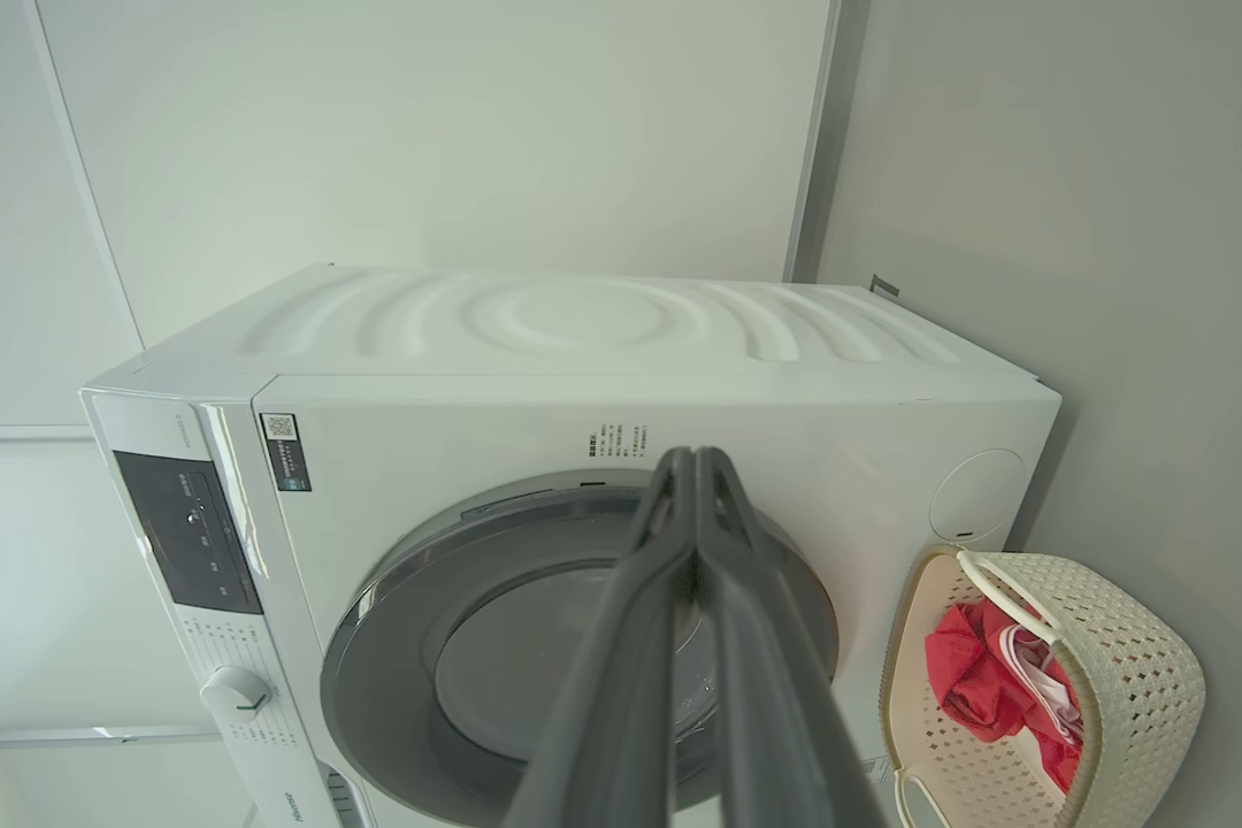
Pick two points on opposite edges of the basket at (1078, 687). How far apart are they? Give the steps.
Physical size ≈ 27.6 cm
Edge pixels: (882, 687), (1204, 687)
Size in the image = 1204 − 882 = 322 px
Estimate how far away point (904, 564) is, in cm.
56.2
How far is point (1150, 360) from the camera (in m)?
0.47
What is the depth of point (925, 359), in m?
0.59
